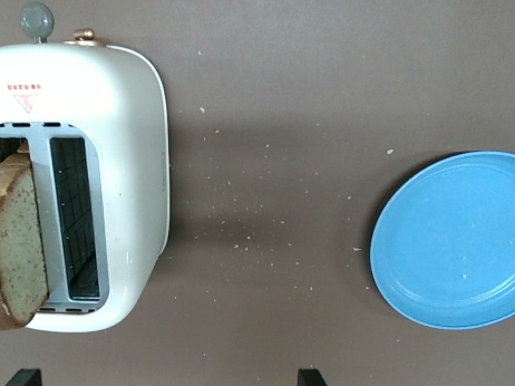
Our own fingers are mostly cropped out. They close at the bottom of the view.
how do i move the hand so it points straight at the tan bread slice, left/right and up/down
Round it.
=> Left: 11 cm and up: 3 cm.
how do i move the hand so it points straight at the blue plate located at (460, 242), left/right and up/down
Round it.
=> Right: 29 cm and up: 1 cm.
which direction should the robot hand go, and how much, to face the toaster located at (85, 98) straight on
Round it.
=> Left: 7 cm and up: 13 cm.
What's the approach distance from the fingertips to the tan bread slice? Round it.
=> ~10 cm.
